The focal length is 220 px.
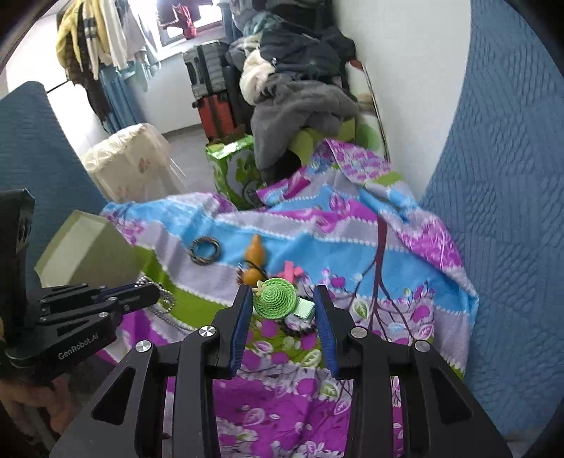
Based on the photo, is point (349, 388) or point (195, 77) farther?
point (195, 77)

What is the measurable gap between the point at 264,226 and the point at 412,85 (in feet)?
1.581

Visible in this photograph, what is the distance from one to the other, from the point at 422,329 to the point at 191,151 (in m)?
1.916

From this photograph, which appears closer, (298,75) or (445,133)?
(445,133)

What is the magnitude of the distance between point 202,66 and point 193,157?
2.409 ft

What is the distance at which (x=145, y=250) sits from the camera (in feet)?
1.061

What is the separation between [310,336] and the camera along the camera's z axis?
228 mm

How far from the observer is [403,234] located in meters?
0.272

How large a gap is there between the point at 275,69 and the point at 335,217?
0.676 metres

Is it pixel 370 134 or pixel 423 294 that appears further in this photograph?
pixel 370 134

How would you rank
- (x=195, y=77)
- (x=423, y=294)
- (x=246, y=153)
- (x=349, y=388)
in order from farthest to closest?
(x=195, y=77), (x=246, y=153), (x=423, y=294), (x=349, y=388)

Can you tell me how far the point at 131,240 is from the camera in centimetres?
37.7

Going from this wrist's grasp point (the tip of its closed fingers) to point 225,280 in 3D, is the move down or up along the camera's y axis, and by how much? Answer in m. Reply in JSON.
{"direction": "down", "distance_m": 0.027}

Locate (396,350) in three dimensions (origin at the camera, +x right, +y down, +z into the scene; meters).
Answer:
(0.043, 0.042, 0.063)

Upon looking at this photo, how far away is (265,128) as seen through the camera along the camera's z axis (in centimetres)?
55.9

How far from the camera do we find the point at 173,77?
1.550 m

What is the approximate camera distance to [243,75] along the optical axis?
0.968 m

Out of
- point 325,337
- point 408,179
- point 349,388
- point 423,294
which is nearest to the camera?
point 325,337

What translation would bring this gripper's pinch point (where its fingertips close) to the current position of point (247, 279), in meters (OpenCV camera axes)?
(-0.042, 0.019, 0.138)

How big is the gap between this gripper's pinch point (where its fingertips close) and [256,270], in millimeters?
142

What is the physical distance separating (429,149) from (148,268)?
58.4 centimetres

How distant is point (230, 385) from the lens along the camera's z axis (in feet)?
0.631

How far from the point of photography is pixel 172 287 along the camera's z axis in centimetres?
28.2

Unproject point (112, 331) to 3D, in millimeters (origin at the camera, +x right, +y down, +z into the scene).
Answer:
(-95, 55, 86)

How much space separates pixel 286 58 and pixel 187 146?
4.649 feet

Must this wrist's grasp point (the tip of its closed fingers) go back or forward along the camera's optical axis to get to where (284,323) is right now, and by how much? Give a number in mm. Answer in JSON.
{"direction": "forward", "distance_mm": 113}

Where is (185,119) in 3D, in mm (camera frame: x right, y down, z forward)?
(-1032, -1268, 1967)
